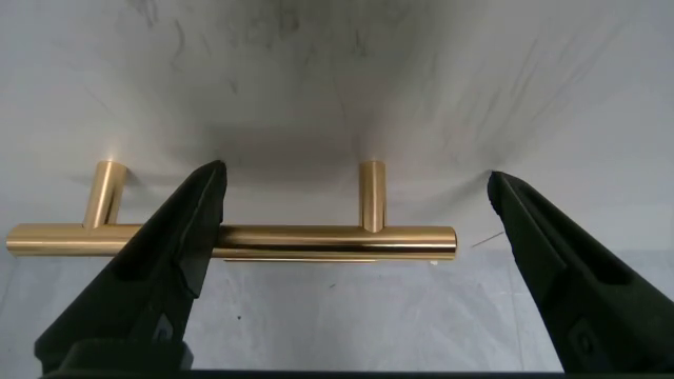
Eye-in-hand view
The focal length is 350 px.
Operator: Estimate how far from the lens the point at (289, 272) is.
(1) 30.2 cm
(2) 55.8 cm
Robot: (2)
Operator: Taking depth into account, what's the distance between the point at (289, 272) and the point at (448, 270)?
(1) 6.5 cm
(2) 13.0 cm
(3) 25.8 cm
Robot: (3)
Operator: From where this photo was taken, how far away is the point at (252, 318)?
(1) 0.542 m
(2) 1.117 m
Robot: (1)
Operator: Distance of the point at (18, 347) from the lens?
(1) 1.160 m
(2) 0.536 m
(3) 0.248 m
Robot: (2)
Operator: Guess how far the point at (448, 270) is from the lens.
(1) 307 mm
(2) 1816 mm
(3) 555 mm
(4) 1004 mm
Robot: (3)
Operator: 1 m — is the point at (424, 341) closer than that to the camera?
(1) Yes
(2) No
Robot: (1)
